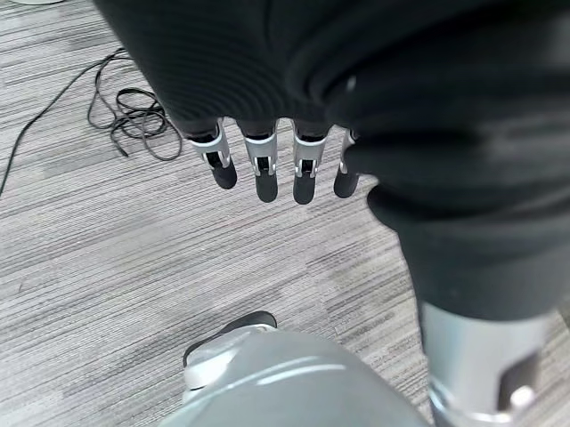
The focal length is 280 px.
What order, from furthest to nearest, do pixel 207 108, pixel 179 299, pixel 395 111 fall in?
1. pixel 179 299
2. pixel 207 108
3. pixel 395 111

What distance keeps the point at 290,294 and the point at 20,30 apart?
0.94 m

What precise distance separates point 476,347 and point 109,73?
0.89 m

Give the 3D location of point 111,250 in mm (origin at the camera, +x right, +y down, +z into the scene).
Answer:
(-372, 44, 578)

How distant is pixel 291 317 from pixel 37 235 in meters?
0.55

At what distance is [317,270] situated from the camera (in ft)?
2.00

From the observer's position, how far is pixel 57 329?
0.53m

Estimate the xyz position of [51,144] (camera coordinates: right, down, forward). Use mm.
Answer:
(-539, -189, 623)

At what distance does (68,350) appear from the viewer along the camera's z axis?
1.706ft

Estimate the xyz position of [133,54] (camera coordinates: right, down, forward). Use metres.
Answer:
(-0.040, -0.044, 0.070)

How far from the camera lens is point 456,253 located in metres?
0.07

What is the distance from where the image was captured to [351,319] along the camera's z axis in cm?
59.6

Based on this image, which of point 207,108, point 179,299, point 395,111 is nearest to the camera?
point 395,111

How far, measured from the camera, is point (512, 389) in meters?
0.09

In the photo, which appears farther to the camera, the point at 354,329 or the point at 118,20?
the point at 354,329

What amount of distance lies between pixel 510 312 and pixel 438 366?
0.04 metres

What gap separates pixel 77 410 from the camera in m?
0.50

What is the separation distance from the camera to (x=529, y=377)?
0.09 meters

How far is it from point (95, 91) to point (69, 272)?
0.43 meters

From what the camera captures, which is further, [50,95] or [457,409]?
[50,95]

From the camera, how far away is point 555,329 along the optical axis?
68.3 centimetres

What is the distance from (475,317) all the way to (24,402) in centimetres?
73.0

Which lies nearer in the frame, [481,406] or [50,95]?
[481,406]
